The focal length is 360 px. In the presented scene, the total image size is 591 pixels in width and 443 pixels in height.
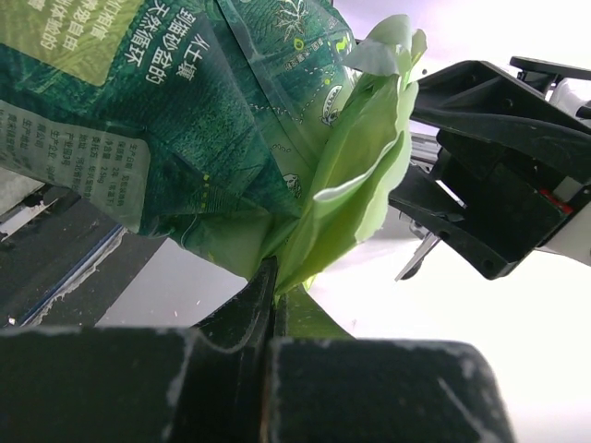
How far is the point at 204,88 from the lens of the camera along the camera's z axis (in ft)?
0.427

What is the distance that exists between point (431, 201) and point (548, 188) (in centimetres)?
6.6

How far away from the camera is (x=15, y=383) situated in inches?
1.22

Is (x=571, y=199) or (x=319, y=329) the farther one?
(x=571, y=199)

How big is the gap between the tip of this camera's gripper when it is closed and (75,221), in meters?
0.158

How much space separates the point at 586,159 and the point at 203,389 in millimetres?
212

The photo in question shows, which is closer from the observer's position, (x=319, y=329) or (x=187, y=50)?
(x=319, y=329)

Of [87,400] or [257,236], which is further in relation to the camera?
[257,236]

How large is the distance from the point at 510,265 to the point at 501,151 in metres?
0.071

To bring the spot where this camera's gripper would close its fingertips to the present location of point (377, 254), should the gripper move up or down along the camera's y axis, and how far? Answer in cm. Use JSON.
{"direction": "down", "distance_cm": 8.0}

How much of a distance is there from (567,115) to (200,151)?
0.186 metres

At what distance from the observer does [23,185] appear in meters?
0.192

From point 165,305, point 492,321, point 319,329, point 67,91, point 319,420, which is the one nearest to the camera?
point 319,420

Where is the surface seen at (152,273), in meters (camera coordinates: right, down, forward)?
(-0.130, 0.046, 0.332)

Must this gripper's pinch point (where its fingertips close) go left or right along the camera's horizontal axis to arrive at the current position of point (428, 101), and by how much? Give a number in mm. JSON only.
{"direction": "right", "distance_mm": 82}

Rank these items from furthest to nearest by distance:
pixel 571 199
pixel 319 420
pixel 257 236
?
pixel 571 199, pixel 257 236, pixel 319 420

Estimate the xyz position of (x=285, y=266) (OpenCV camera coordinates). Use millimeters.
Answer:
(-3, 14, 119)

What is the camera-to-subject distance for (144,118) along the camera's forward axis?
0.412 ft

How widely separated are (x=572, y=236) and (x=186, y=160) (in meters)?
0.226

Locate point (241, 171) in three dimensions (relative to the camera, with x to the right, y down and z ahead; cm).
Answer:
(-2.0, -2.0, 13.9)

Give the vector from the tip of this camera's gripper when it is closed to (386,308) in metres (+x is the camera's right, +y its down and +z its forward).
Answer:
(0.317, 0.269, 1.069)

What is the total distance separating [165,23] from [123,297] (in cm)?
23.9

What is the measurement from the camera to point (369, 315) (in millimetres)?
1278

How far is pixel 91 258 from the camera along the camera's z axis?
0.251m

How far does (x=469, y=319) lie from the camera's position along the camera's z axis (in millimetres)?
1067

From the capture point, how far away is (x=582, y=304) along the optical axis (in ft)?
3.054

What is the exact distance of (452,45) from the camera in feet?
2.241
